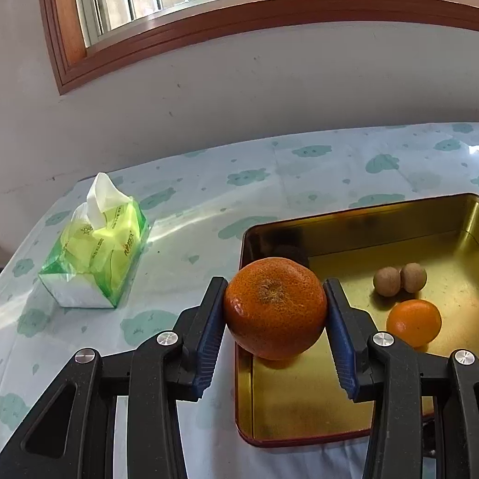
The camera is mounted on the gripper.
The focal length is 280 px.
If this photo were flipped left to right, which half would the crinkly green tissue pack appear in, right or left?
Right.
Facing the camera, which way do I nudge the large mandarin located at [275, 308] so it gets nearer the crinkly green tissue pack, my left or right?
Right.
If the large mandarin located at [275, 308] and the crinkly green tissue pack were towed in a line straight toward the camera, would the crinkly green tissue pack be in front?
No.
